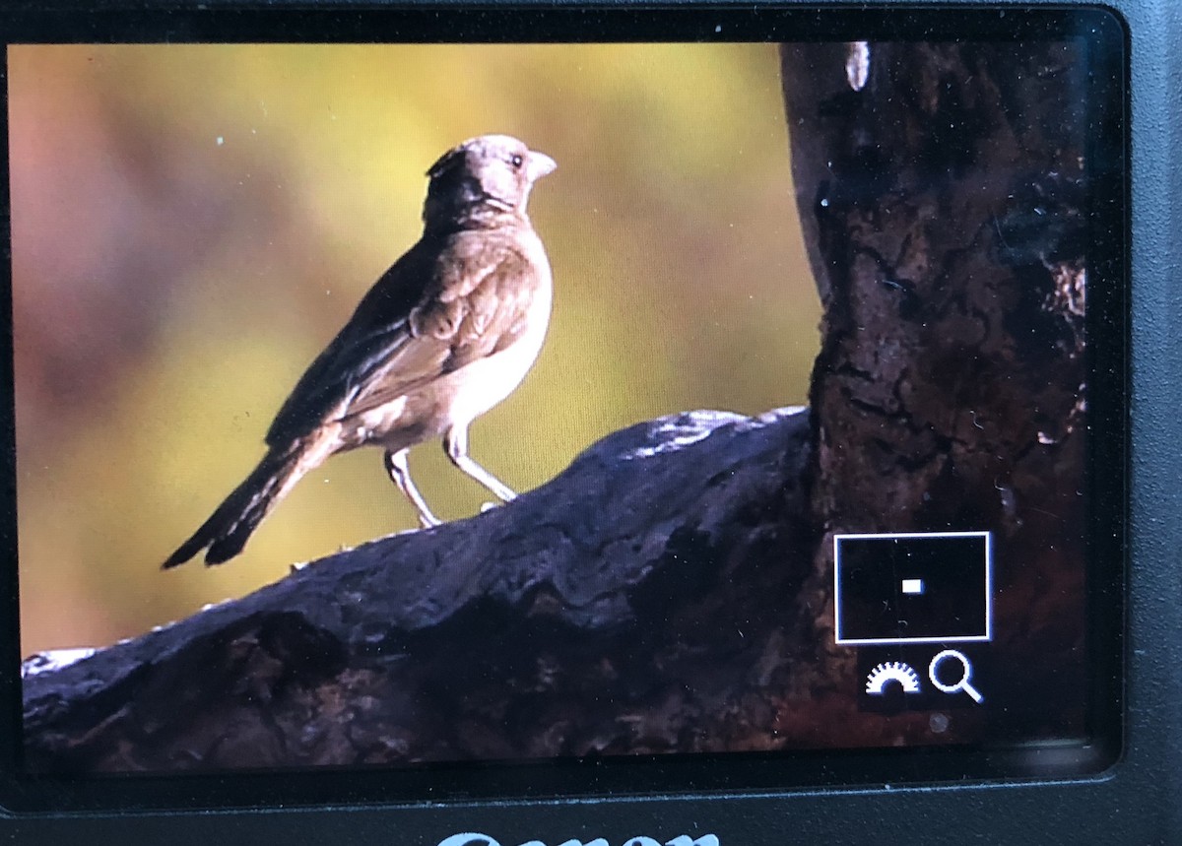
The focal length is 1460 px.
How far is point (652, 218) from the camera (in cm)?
8.8
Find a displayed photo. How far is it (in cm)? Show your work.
Pixel: (554, 404)
Edge pixels: (16, 413), (1091, 388)
Span in pixels = sqrt((1091 - 16)**2 + (413 - 388)**2) = 1075 px
Real span ~ 6.5 cm
Depth = focal length * real span / span in pixels = 1460 * 6.5 / 1075 = 8.8 cm
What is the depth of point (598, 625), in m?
0.088
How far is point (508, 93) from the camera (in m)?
0.087
